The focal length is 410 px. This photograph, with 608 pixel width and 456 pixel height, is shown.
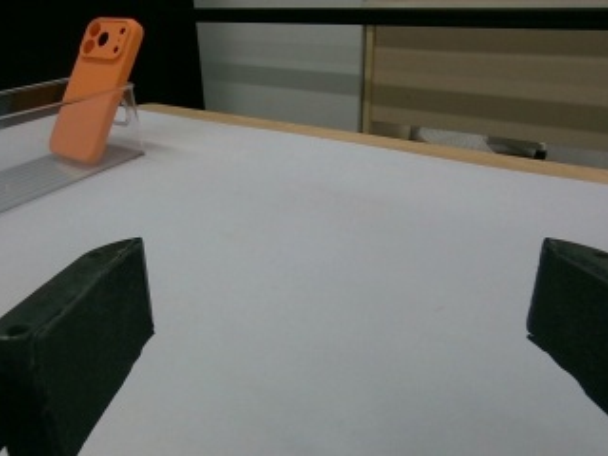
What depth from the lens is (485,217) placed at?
0.312m

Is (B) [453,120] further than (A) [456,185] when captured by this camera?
Yes

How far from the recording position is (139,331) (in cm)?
8.3

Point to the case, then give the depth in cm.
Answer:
(95, 90), 41.0 cm

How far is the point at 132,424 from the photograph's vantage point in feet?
0.568

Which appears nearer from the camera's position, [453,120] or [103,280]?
[103,280]

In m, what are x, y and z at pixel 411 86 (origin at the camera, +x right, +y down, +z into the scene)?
(0.372, -0.491, 1.431)

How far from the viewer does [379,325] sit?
0.719 feet

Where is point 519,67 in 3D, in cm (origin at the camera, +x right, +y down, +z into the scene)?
(65.1, -48.5, 124.2)

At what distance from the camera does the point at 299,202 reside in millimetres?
342

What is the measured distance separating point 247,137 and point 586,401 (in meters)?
0.405

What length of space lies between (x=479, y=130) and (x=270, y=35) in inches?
33.27

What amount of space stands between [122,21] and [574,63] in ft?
4.091

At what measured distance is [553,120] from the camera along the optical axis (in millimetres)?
1276

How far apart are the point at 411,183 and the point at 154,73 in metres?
1.399

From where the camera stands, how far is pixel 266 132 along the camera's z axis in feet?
1.652

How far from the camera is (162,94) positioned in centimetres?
154.0

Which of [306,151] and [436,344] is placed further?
[306,151]
